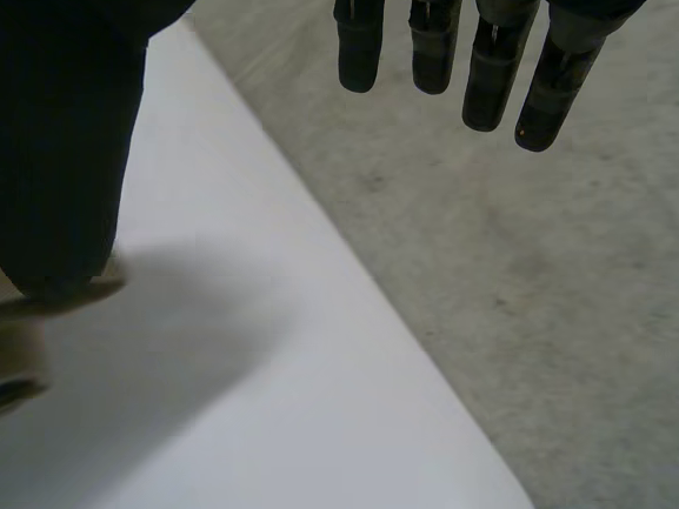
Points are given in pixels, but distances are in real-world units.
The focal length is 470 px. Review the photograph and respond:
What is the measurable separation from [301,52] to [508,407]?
0.491 m

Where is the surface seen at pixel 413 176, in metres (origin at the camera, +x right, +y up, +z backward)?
(0.086, 0.090, -0.539)

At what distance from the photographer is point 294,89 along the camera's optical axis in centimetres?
56.3

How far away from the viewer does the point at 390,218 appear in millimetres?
554

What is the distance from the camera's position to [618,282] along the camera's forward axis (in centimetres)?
49.5

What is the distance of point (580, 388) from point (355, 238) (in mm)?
311

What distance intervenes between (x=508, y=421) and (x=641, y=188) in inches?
11.82

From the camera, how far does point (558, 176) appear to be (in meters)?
0.496

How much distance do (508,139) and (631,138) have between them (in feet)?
0.394

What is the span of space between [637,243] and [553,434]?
237 mm

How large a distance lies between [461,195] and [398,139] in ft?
0.322

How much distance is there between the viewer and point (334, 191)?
1.865ft

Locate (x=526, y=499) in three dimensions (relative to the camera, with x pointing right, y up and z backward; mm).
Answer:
(223, -292, -548)

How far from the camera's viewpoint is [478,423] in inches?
22.08

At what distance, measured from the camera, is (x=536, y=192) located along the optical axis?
0.505 metres

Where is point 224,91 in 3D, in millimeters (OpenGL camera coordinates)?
(-134, 190, -536)

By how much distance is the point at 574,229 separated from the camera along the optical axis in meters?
0.500

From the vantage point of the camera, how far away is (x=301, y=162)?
22.60 inches
